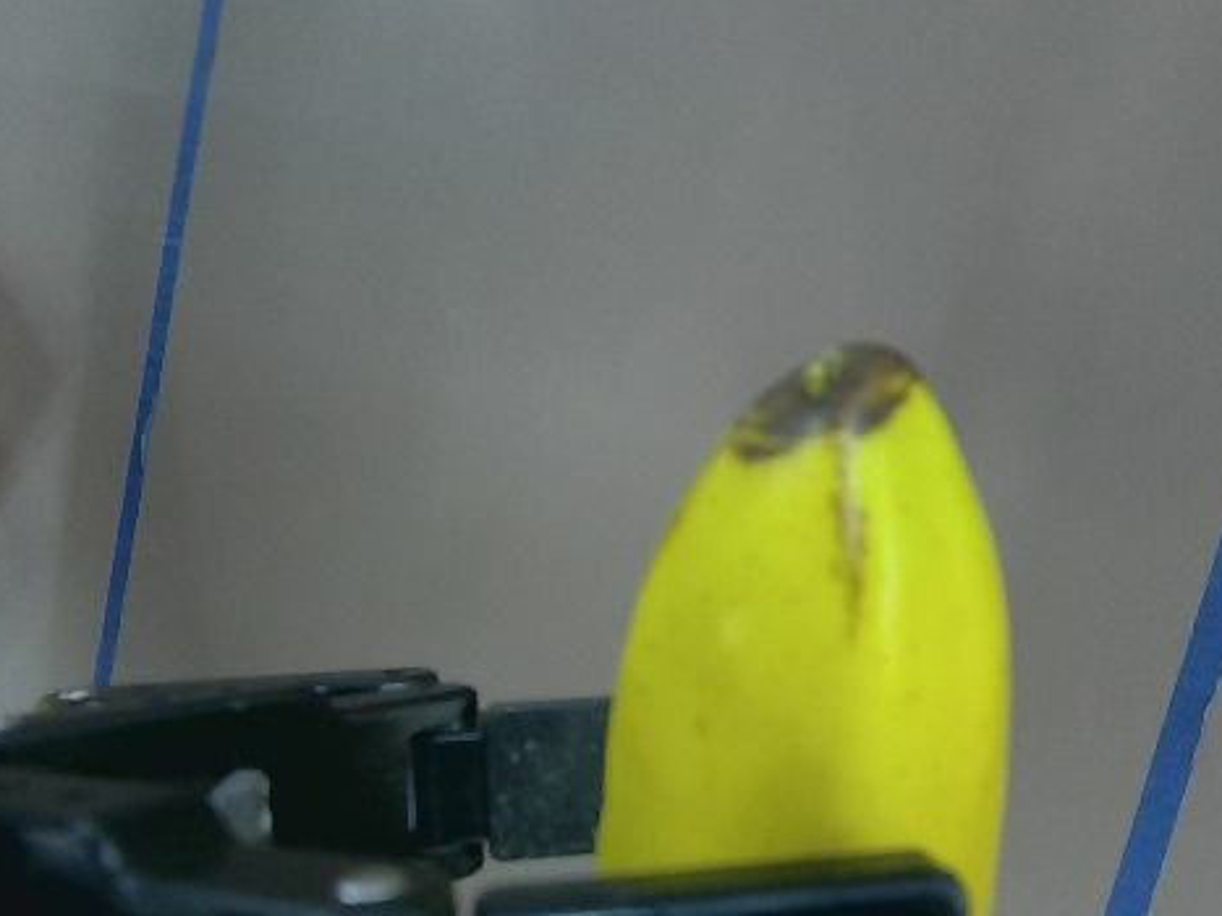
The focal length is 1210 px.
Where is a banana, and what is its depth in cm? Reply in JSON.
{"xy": [815, 663], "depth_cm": 10.8}
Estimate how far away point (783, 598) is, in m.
0.110
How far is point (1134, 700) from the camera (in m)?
0.319
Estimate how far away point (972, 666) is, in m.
0.113
